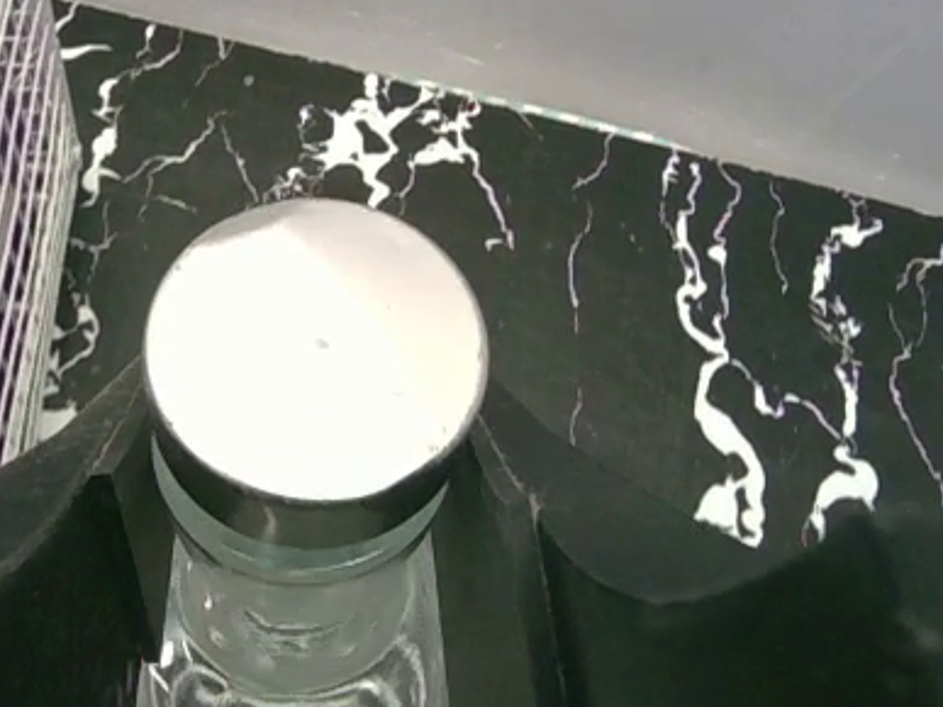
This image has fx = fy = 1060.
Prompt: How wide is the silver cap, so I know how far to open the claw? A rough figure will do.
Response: 3 cm.

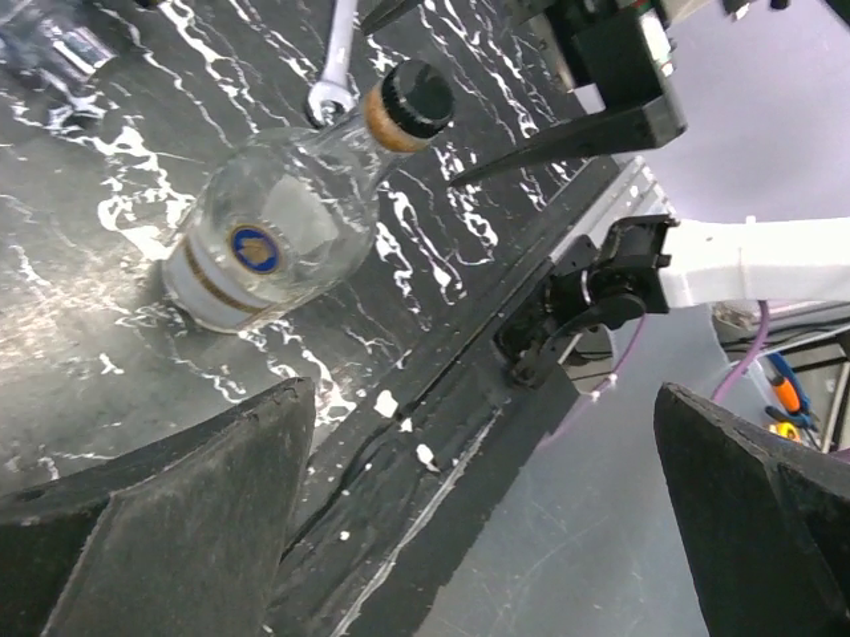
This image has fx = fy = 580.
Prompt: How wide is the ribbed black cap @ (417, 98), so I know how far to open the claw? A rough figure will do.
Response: 3 cm.

